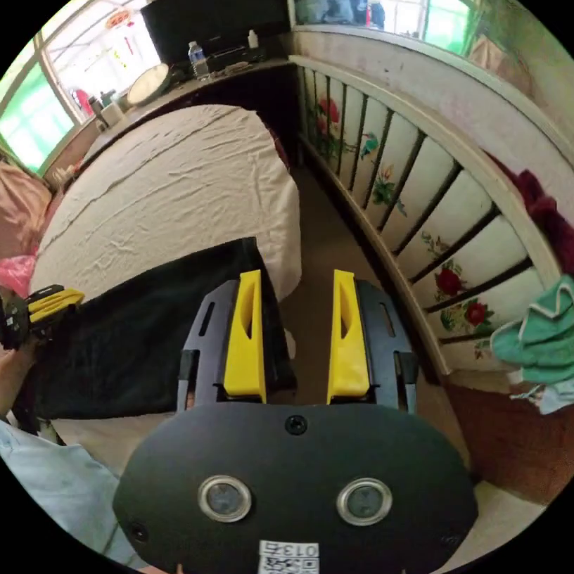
point (466,292) distance from lens	425 mm
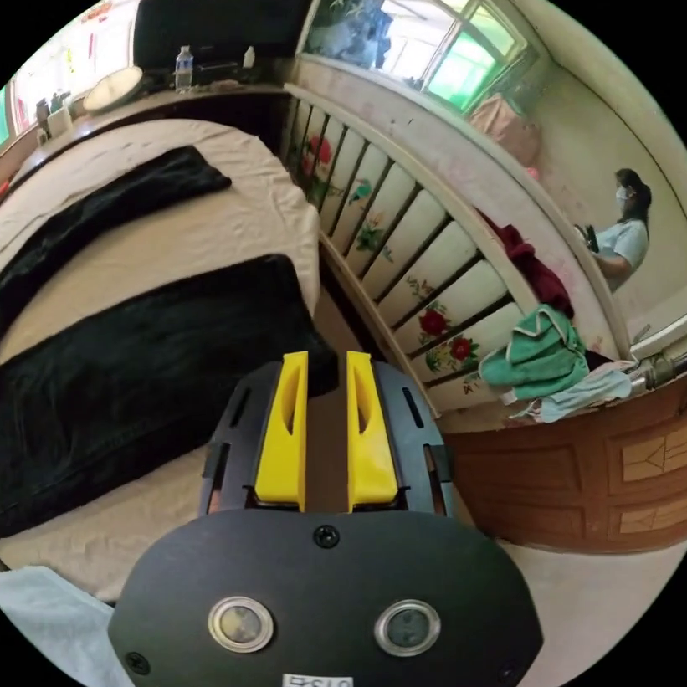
point (187,515) distance from lens	197 mm
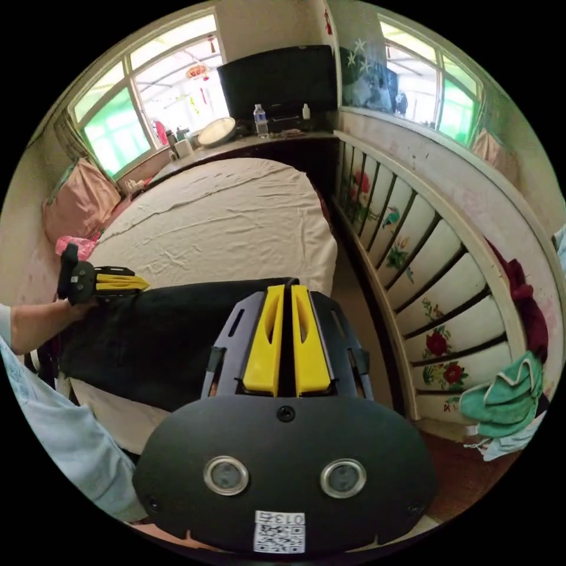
point (292,259) distance from lens	358 mm
